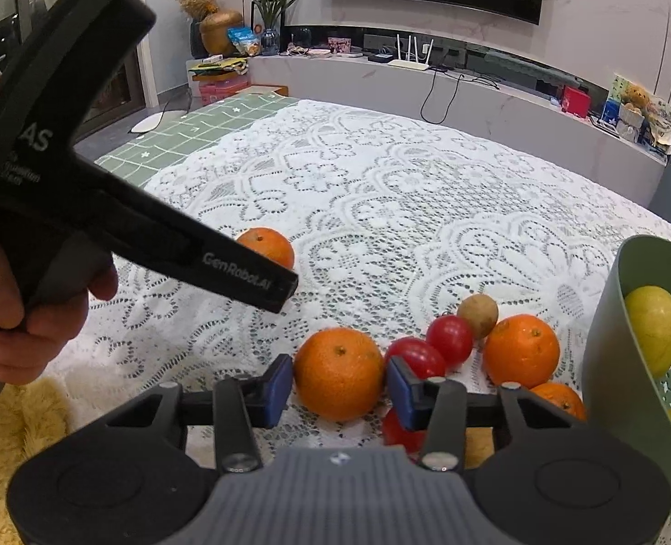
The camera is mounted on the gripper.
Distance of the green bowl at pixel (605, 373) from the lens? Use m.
0.12 m.

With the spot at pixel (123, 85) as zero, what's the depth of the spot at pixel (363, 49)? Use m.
-0.34 m.

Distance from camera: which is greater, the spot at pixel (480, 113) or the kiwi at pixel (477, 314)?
The spot at pixel (480, 113).

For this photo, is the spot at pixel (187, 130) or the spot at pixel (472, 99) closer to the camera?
The spot at pixel (187, 130).

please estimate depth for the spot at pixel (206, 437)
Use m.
0.15 m.

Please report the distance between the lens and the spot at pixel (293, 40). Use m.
1.89 m.

